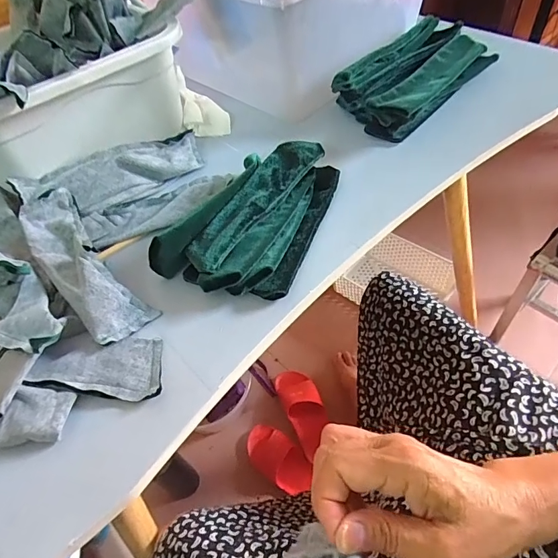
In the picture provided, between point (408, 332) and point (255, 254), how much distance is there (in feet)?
1.02

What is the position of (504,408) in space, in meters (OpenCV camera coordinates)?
(0.234, 0.135, 0.433)

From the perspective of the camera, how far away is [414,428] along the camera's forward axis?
0.51 m

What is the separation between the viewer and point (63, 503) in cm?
25.6

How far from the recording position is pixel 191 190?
16.91 inches

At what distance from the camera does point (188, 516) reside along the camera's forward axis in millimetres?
518

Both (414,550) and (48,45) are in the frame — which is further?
(48,45)

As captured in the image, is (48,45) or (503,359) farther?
(503,359)

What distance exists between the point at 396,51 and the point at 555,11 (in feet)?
4.40

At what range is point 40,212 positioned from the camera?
386 mm

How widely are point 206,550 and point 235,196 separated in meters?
0.39

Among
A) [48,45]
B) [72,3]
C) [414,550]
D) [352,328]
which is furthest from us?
[352,328]

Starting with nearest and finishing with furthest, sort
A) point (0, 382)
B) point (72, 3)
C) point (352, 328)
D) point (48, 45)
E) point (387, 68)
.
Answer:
point (0, 382) → point (48, 45) → point (72, 3) → point (387, 68) → point (352, 328)

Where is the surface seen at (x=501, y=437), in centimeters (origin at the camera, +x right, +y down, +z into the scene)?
(21.9, 15.6, 40.9)

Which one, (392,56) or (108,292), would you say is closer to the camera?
(108,292)

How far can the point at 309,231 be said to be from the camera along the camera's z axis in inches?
14.81

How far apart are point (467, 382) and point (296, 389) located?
55.0cm

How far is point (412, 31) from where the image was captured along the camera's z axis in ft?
1.71

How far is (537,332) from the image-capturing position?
120.6cm

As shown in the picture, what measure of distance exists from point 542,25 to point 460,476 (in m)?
1.77

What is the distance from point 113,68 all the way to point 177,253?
184 mm

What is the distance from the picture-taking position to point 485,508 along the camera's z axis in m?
0.23

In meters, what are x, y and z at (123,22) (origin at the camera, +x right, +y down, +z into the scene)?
(-0.156, -0.257, 0.417)
